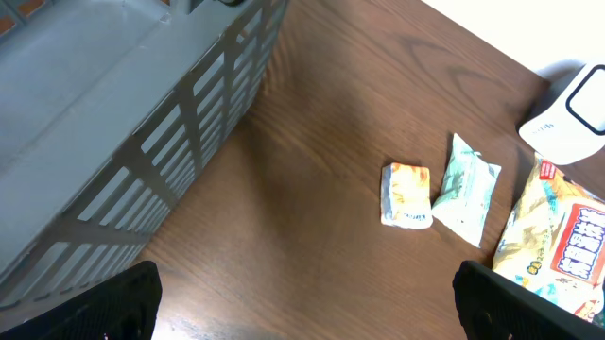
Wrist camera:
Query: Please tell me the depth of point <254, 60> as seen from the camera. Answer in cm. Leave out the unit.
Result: 22.1
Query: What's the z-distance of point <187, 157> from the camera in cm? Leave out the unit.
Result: 21.6
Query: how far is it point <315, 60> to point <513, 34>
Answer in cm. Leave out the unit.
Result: 32.7
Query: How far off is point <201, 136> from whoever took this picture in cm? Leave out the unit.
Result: 21.4
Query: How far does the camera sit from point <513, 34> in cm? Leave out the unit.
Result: 47.9
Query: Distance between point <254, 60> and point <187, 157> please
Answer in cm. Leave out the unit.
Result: 8.4
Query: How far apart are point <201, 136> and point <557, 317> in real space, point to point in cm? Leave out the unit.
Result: 20.4
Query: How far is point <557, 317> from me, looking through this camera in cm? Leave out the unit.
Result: 5.9
